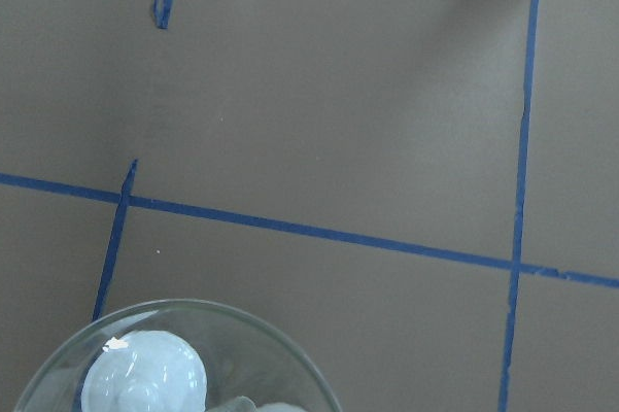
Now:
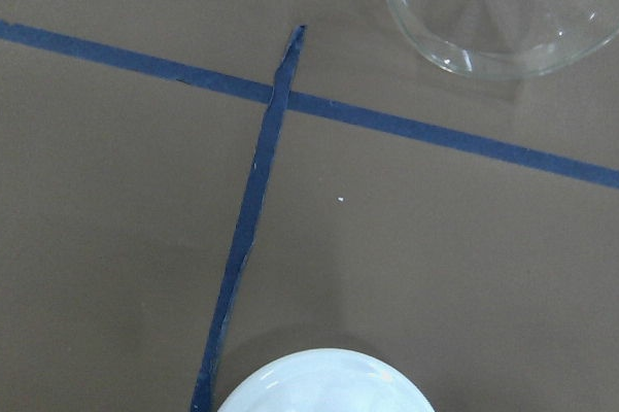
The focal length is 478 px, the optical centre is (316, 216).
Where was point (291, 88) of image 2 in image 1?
[131, 194]
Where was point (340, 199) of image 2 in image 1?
[158, 251]
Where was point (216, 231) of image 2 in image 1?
[92, 272]
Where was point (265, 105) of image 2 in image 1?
[116, 204]
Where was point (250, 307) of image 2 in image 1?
[111, 310]
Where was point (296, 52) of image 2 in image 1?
[132, 174]
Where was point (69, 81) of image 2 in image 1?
[10, 199]
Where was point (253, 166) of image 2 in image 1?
[111, 237]
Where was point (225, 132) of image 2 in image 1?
[95, 220]
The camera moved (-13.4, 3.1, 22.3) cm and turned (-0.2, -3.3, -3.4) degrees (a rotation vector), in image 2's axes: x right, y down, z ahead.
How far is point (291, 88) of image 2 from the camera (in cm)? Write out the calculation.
In image 1: (131, 194)
Lens distortion: small
Without the rotation = (131, 194) rotated by (0.2, 3.3, 3.4) degrees = (164, 183)
Shift in x = 164 - 291 = -127 px
Pixels from centre = 164 - 316 = -152 px
Depth = (focal length * move right - pixels from centre * move ahead) / shift = (478 * (-13.4) - (-152) * 22.3) / (-127) = (-6405.2 - (-3389.6)) / (-127) = -3015.6 / (-127) = 23.7 cm
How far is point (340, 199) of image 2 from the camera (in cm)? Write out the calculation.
In image 1: (158, 251)
Lens distortion: small
Without the rotation = (158, 251) rotated by (0.2, 3.3, 3.4) degrees = (186, 240)
Shift in x = 186 - 340 = -154 px
Pixels from centre = 186 - 316 = -130 px
Depth = (focal length * move right - pixels from centre * move ahead) / shift = (478 * (-13.4) - (-130) * 22.3) / (-154) = (-6405.2 - (-2899)) / (-154) = -3506.2 / (-154) = 22.8 cm
